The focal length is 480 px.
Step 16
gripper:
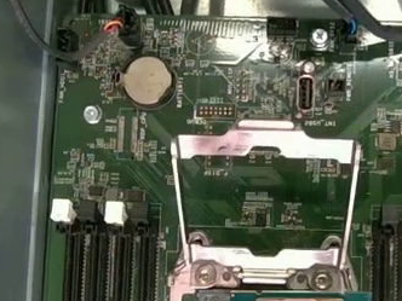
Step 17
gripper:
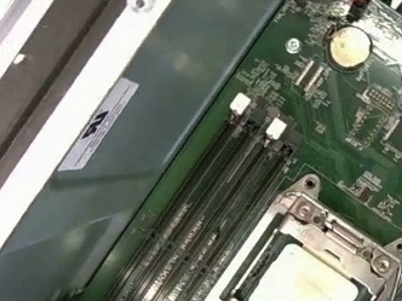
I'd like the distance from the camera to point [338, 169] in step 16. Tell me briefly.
Point [338, 169] in step 16 appears at a camera distance of 19.3 cm.
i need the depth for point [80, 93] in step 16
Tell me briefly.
The distance from the camera to point [80, 93] in step 16 is 21.2 cm.
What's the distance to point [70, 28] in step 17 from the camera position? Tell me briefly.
From the lens, point [70, 28] in step 17 is about 9.5 cm away.
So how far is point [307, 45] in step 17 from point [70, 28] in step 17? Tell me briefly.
The estimated distance from point [70, 28] in step 17 to point [307, 45] in step 17 is 16.4 cm.
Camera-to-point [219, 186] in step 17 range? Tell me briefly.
In camera coordinates, point [219, 186] in step 17 has a depth of 23.9 cm.
